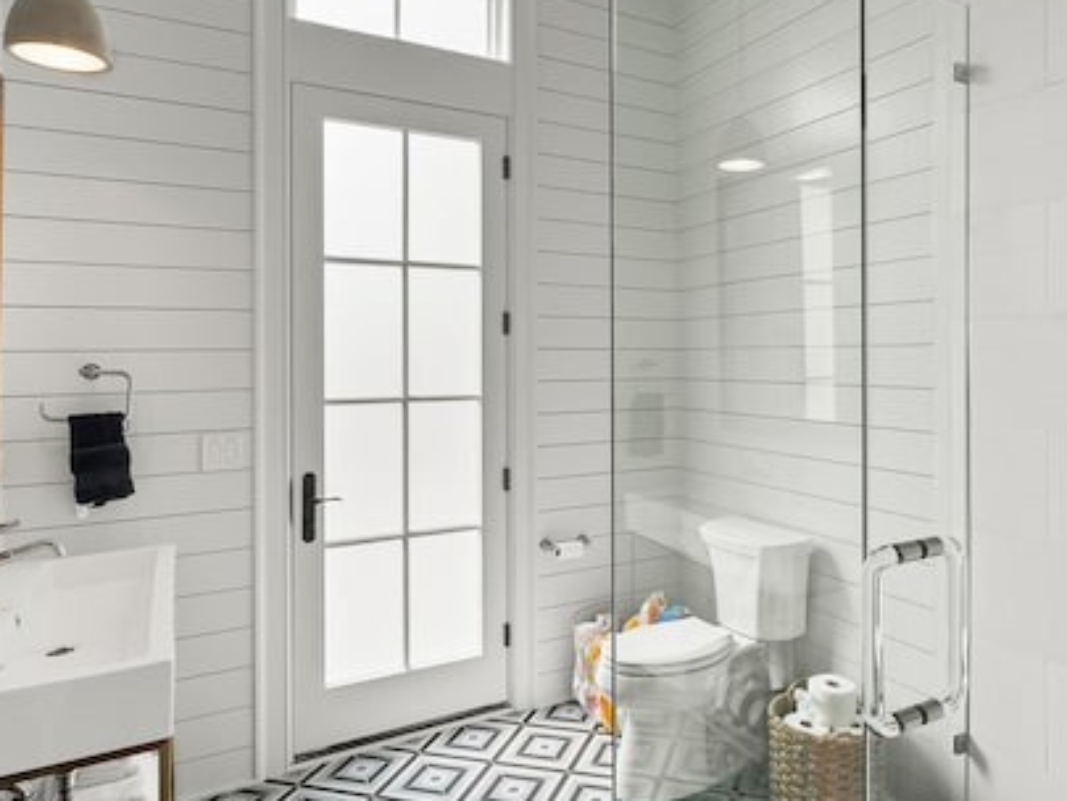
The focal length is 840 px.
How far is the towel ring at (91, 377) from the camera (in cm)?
233.4
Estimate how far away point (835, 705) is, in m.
1.421
